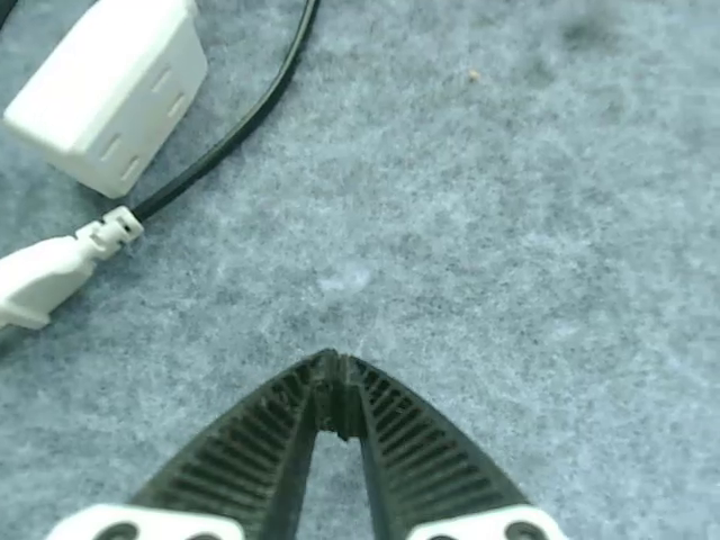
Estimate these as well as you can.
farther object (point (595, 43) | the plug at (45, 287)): point (595, 43)
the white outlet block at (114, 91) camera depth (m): 0.118
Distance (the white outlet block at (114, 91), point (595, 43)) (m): 0.133
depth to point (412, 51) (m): 0.150
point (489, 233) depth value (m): 0.142
